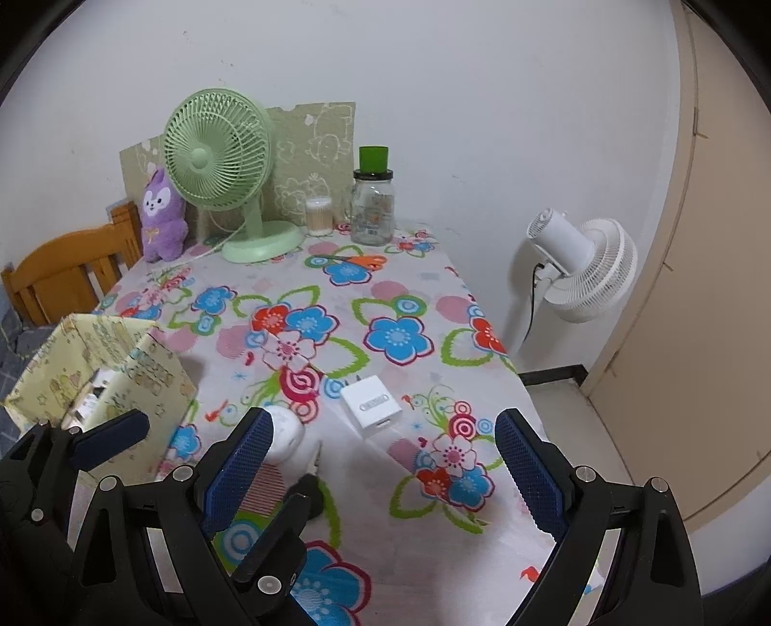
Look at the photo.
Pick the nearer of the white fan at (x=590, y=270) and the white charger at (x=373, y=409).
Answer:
the white charger
